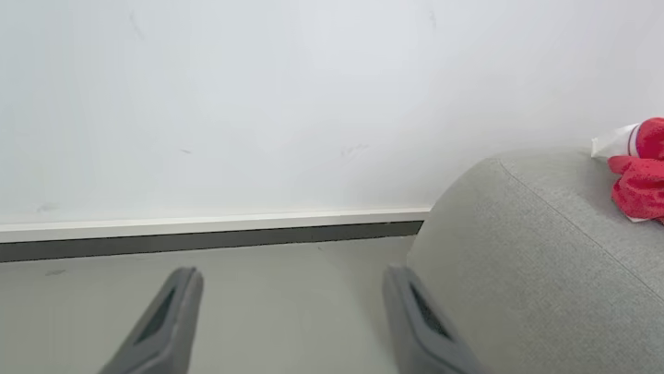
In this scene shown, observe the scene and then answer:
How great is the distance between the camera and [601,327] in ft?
1.508

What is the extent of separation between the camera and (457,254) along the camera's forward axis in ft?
2.045

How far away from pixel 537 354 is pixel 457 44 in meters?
0.497

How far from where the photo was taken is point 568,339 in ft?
1.577

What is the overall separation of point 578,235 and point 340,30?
41.3 cm

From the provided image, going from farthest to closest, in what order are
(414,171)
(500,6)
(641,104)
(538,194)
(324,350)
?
(641,104)
(414,171)
(500,6)
(324,350)
(538,194)

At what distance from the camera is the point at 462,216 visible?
0.626m

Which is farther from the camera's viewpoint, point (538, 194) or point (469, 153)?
point (469, 153)

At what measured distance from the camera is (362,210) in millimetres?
913

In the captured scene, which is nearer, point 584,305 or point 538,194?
point 584,305

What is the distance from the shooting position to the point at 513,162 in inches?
24.33

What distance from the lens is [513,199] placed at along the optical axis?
0.576 m

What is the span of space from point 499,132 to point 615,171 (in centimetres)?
40.8

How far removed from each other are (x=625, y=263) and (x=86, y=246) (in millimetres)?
727

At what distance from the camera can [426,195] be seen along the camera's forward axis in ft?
3.166

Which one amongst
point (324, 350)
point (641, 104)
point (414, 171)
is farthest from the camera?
point (641, 104)

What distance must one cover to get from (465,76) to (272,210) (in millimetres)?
405

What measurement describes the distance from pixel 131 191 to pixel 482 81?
628 millimetres

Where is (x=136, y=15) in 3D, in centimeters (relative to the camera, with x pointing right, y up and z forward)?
(-23.8, 21.0, 55.4)

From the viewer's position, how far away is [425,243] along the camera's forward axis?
68.4 centimetres

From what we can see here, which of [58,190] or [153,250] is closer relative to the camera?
[58,190]

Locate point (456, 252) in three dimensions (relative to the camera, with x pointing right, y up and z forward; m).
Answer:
(0.168, -0.090, 0.627)

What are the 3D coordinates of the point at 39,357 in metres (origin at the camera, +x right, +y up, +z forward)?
(-0.385, -0.223, 0.530)
